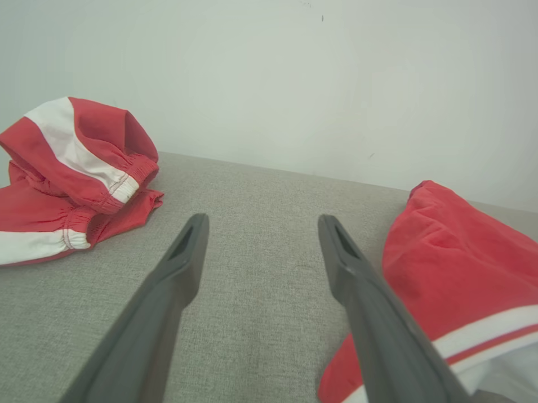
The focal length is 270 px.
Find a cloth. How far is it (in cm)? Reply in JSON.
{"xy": [76, 198], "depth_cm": 22.8}
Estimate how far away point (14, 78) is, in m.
0.570
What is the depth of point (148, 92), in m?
0.579
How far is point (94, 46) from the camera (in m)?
0.537
